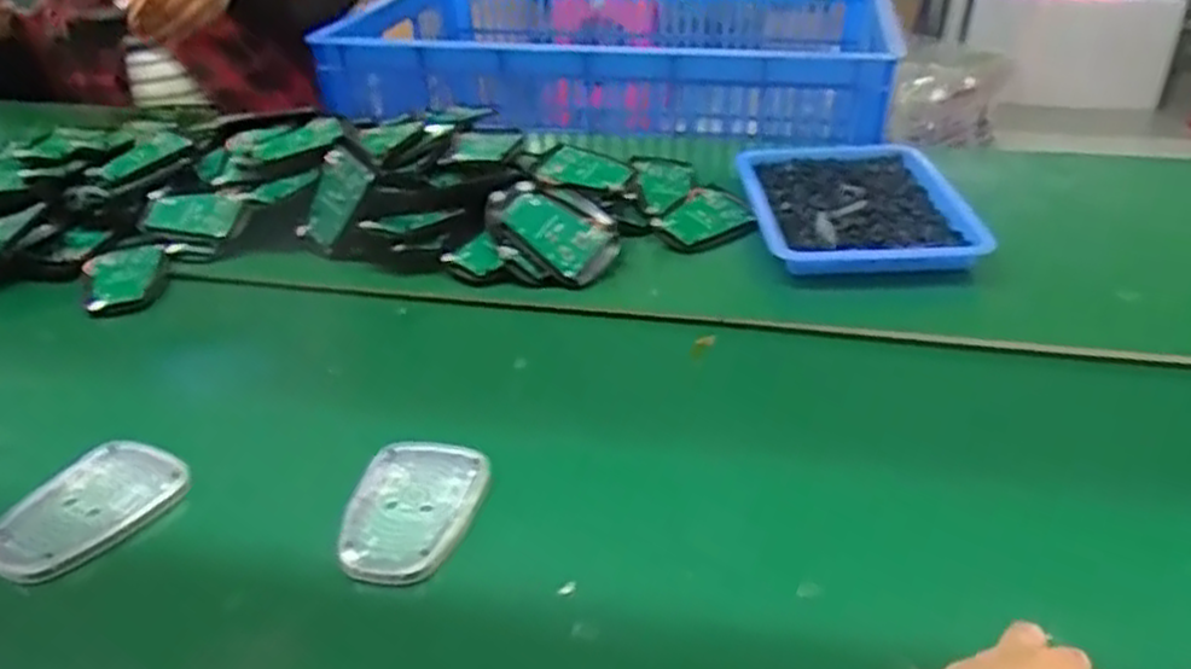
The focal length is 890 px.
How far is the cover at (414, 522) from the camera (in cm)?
49.7
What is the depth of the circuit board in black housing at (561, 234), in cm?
72.2
